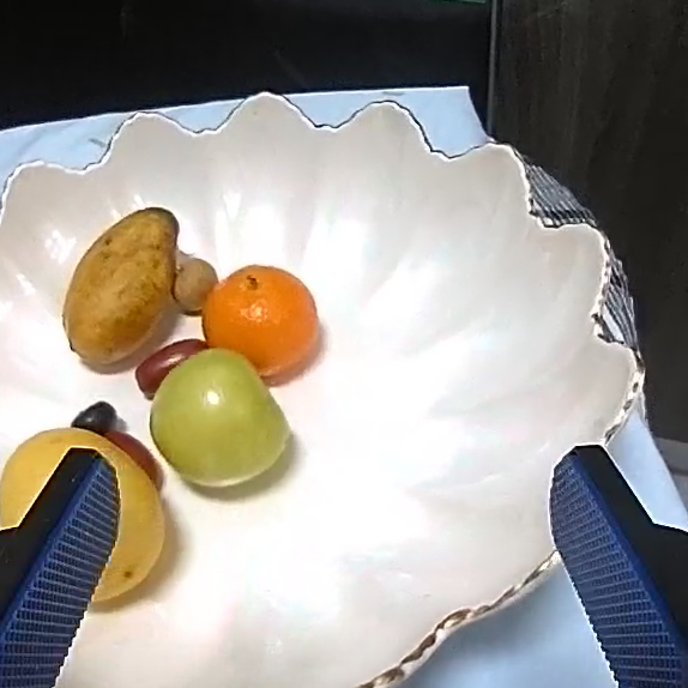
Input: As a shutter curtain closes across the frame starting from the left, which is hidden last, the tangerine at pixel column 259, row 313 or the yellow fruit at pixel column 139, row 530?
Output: the tangerine
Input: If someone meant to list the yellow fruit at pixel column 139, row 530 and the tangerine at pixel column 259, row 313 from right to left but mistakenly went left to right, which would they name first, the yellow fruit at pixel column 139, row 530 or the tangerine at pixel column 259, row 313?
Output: the yellow fruit
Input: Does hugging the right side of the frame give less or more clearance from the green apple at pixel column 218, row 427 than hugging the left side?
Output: more
